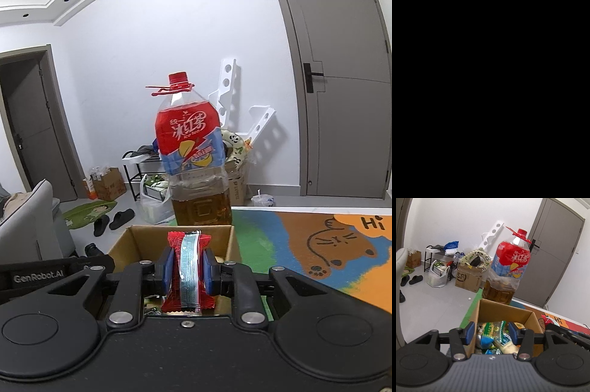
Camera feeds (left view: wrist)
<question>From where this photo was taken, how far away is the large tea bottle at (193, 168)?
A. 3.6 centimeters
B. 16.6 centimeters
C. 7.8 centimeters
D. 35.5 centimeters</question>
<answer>D</answer>
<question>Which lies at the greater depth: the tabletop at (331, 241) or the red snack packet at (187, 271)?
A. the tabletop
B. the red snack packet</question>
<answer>A</answer>
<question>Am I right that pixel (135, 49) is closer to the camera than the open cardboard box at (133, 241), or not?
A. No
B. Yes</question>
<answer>A</answer>
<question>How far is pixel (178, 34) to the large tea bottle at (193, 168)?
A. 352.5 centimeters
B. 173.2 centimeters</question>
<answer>B</answer>
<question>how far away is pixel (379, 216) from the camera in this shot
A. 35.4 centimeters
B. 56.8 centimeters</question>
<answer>A</answer>
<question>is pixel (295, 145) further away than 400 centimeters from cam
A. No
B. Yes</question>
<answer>A</answer>
